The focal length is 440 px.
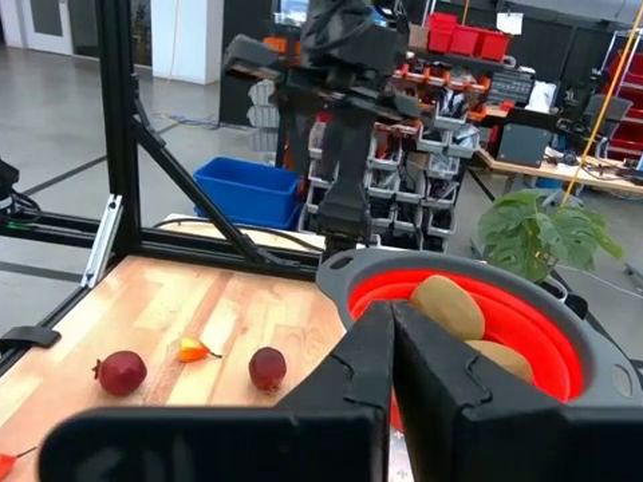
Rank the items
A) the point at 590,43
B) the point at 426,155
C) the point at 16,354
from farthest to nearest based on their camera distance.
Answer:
the point at 590,43 → the point at 426,155 → the point at 16,354

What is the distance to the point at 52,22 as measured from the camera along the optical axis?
561.2 centimetres

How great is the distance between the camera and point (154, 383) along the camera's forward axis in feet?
1.683

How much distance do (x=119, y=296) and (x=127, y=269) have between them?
0.080m

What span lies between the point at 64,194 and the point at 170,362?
2.813m

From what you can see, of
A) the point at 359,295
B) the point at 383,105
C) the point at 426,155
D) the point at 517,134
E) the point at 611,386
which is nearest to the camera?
the point at 611,386

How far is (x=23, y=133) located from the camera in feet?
12.529

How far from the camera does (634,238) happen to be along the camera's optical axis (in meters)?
3.652

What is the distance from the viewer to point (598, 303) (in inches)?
105.00

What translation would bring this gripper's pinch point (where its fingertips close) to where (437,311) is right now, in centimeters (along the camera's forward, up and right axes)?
(25.6, -4.1, 8.3)

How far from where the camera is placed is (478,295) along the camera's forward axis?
400mm

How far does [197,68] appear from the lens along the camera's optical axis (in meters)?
5.491

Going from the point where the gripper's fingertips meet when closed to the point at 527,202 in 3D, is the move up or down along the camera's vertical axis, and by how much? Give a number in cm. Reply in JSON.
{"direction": "up", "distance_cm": 7.6}

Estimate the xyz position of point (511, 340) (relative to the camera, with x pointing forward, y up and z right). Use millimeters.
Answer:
(377, -89, 170)

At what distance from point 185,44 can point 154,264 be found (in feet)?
17.779

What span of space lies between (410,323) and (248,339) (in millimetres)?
542

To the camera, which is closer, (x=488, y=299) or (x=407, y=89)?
(x=488, y=299)

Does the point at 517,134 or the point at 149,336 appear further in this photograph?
the point at 517,134

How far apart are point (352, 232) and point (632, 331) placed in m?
2.518

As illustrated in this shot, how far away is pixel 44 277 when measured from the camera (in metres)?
2.119

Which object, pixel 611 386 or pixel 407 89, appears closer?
pixel 611 386

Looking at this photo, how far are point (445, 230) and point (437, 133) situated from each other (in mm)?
532

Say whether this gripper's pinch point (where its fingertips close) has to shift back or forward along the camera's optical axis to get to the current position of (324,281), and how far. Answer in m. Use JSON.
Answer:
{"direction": "forward", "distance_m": 0.235}

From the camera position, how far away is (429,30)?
209.9 centimetres

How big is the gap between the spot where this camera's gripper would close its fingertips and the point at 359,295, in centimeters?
26.1

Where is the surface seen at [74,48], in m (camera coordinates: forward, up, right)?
(5.723, 2.477, -3.176)

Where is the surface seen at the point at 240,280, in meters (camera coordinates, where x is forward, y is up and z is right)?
(0.737, -0.067, -0.135)
